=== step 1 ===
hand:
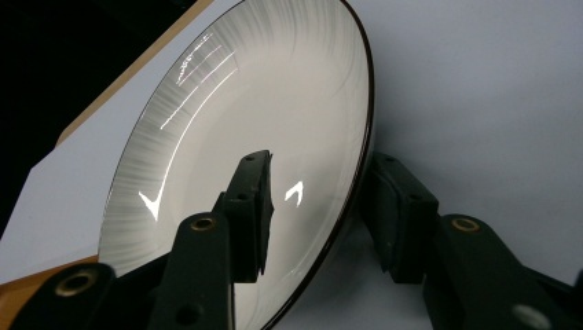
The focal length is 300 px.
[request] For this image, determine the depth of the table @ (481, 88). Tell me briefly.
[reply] The distance between the lens and the table @ (481, 88) is 10.6cm.
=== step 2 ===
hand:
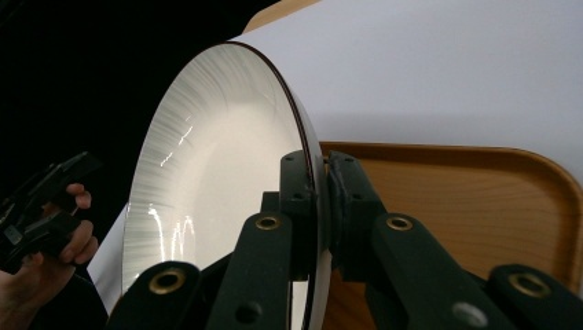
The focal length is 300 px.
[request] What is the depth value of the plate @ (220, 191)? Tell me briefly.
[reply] The photo places the plate @ (220, 191) at a depth of 17.0cm.
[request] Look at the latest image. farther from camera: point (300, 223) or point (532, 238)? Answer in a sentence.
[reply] Between point (300, 223) and point (532, 238), the one lying at greater depth is point (532, 238).
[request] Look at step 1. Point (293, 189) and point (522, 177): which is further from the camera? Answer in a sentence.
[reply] Comparing point (522, 177) and point (293, 189), the more distant object is point (293, 189).
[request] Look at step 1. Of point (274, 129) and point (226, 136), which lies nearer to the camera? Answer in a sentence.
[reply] Of point (274, 129) and point (226, 136), nearest the camera position is point (274, 129).
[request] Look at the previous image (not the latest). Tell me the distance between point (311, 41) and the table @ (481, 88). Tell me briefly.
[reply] Point (311, 41) and the table @ (481, 88) sit about 7.7cm from each other.
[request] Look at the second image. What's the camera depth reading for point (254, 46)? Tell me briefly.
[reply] Measured from the camera, point (254, 46) is 48.5cm away.
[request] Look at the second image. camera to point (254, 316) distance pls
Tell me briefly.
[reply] Along the camera's viewing axis, point (254, 316) is 4.8cm out.
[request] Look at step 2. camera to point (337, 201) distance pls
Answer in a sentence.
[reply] Relative to the camera, point (337, 201) sits at a depth of 8.2cm.
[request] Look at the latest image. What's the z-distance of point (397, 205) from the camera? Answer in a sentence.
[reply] From where the picture was taken, point (397, 205) is about 18.8cm away.
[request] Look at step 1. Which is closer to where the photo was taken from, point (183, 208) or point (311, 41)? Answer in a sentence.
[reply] Between point (183, 208) and point (311, 41), the lens is nearest to point (311, 41).
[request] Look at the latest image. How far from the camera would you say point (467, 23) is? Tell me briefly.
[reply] In camera coordinates, point (467, 23) has a depth of 22.5cm.
